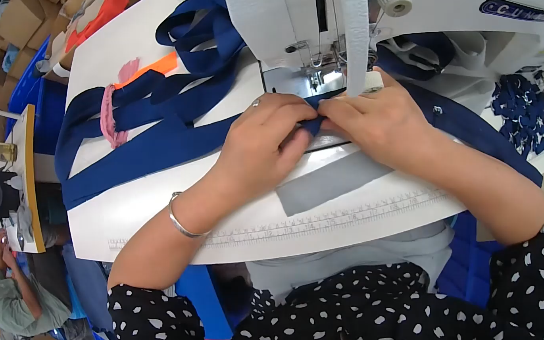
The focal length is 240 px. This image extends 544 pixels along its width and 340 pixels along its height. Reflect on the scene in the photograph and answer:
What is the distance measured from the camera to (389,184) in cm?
25.9

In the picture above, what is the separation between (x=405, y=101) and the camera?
0.639ft

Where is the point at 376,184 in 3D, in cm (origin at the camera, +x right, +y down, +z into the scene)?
(12.0, 1.8, 26.3)

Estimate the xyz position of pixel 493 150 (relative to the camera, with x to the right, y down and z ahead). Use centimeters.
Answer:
(26.7, -1.7, 20.3)

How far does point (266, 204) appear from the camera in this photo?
0.963ft

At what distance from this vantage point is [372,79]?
0.491 feet

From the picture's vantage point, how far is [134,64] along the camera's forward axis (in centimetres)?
35.7

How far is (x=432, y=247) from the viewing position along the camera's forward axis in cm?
35.5

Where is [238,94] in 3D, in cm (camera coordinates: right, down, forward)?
(-4.6, -9.9, 31.0)

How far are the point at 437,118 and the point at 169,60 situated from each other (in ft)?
1.32

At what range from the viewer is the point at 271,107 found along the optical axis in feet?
0.71

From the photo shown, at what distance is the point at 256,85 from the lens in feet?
1.00

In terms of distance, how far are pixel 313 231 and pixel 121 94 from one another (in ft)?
1.14

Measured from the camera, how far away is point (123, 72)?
369mm

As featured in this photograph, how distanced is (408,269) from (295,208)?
296 millimetres
